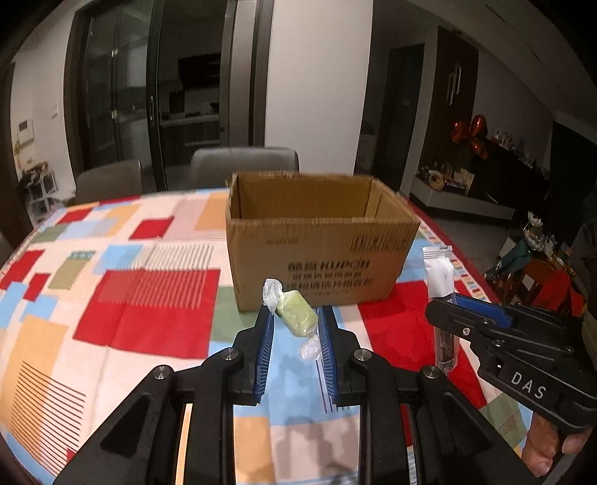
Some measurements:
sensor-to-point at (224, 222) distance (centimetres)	50.6
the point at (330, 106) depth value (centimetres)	116.0
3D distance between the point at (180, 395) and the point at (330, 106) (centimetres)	146.2
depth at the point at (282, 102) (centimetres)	112.4
